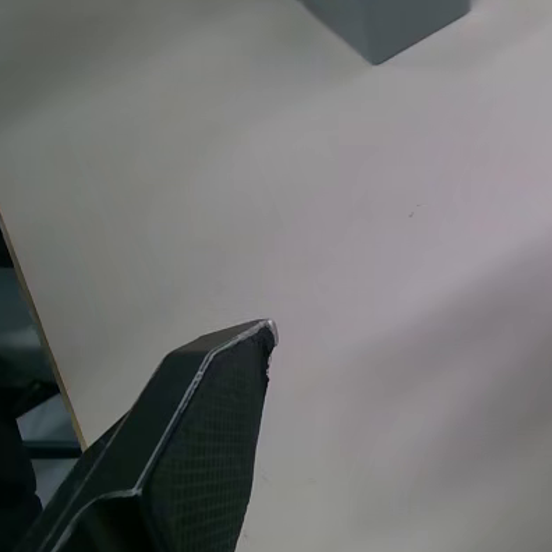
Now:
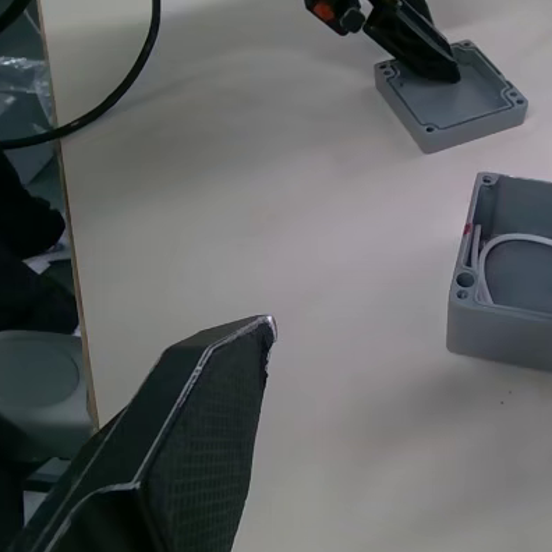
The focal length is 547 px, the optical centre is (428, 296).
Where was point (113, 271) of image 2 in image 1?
[11, 168]
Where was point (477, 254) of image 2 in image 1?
moved
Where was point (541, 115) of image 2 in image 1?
out of view
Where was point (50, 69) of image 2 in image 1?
out of view
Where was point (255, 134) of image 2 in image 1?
[134, 15]
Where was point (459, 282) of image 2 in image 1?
moved
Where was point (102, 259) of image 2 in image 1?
out of view
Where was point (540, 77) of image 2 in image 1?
out of view
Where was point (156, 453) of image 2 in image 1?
on the gripper
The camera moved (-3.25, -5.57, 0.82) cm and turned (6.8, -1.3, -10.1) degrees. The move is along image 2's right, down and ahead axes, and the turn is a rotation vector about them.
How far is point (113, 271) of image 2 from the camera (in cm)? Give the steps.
Same point in image 1: (11, 168)
Lens distortion: too large to triangulate
Depth ~ 28.3 cm
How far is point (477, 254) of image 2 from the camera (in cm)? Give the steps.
Same point in image 1: it moved, so can't triangulate
Depth ~ 25.3 cm
